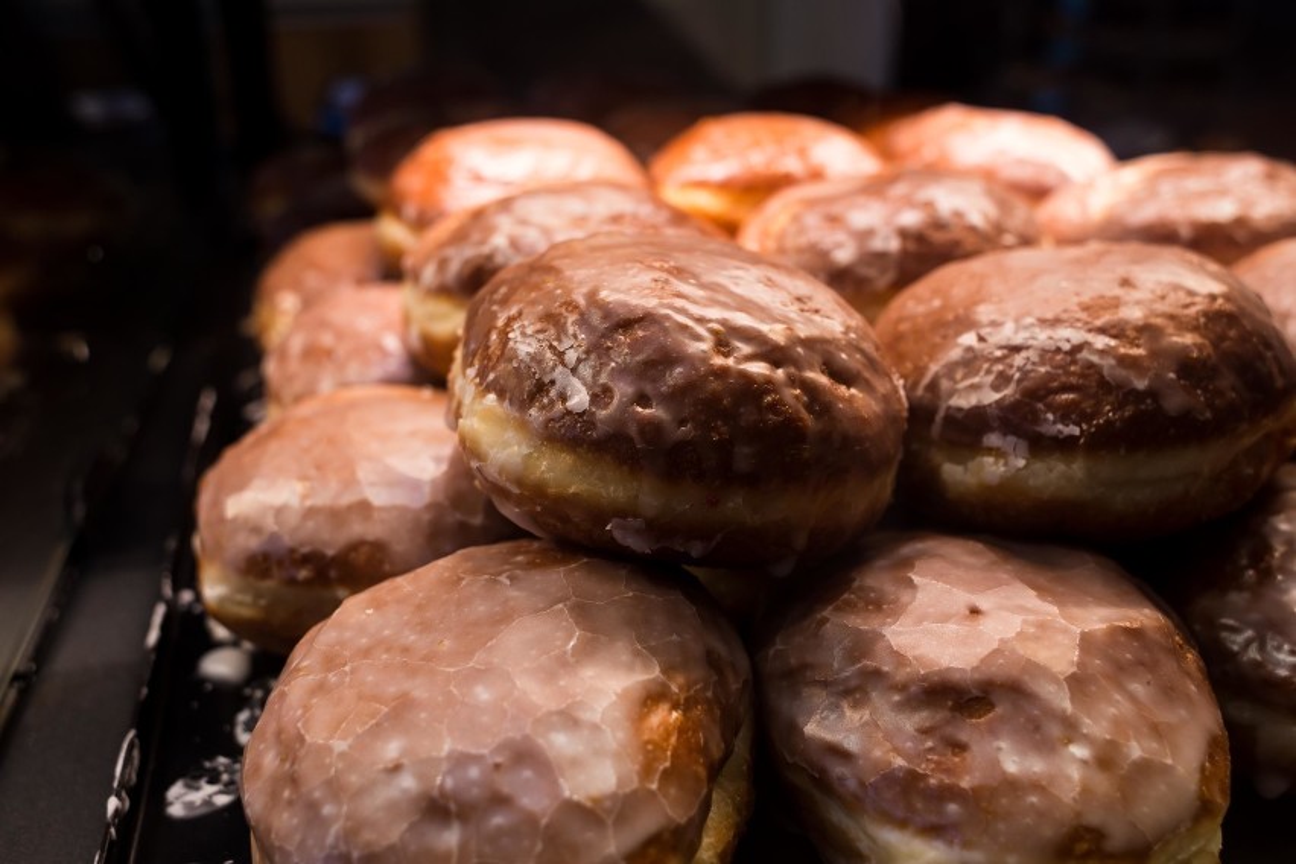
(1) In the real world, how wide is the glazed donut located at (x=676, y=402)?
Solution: 8.8 centimeters
